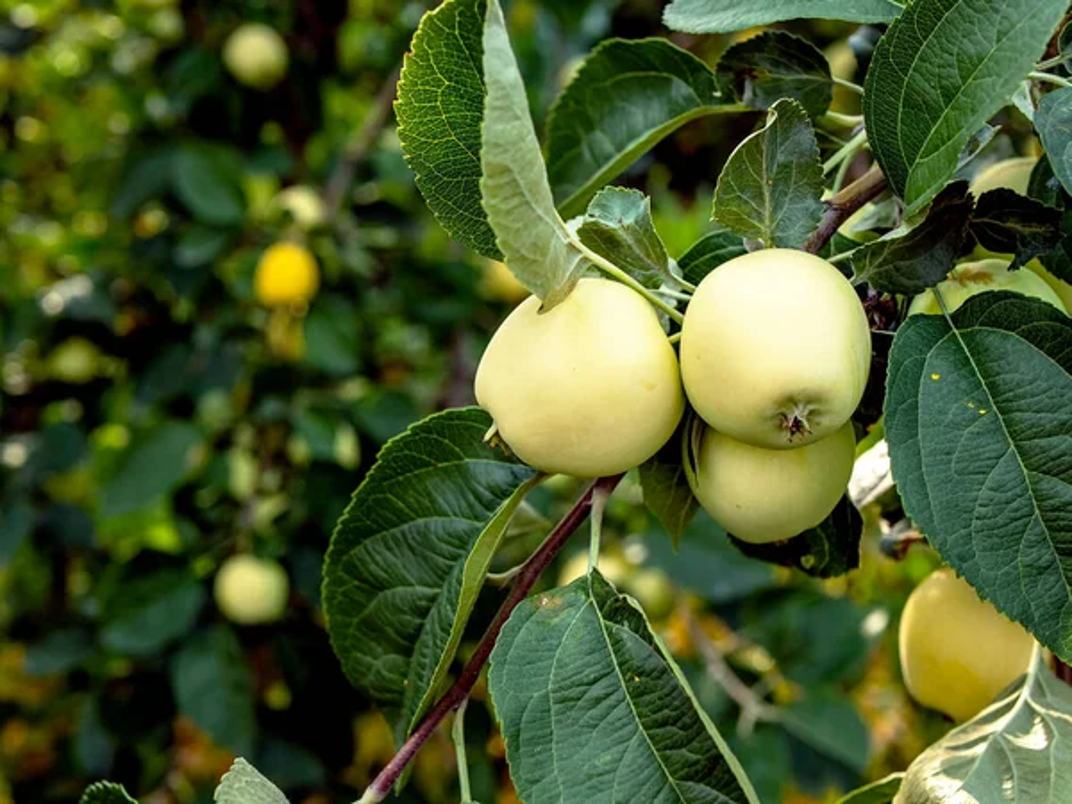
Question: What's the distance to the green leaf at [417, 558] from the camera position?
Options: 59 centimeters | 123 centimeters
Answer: 59 centimeters

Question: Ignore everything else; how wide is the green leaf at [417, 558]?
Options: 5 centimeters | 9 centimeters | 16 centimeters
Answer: 5 centimeters

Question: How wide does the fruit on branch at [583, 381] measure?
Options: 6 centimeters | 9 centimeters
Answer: 6 centimeters

